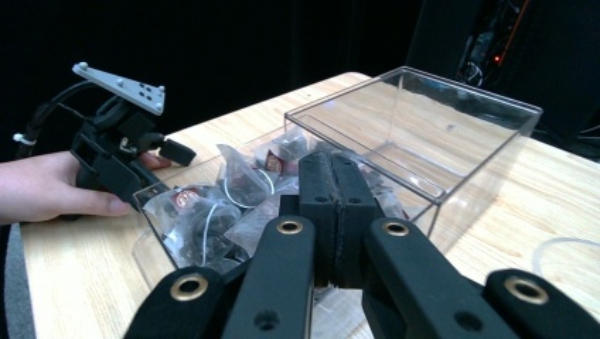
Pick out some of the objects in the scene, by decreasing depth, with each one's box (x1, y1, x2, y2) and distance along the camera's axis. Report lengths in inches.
- clear plastic box: [134, 68, 542, 287], 15.5 in
- clear plastic bag: [253, 126, 310, 177], 9.8 in
- clear plastic bag: [359, 165, 409, 220], 8.7 in
- clear plastic bag: [218, 144, 277, 209], 8.6 in

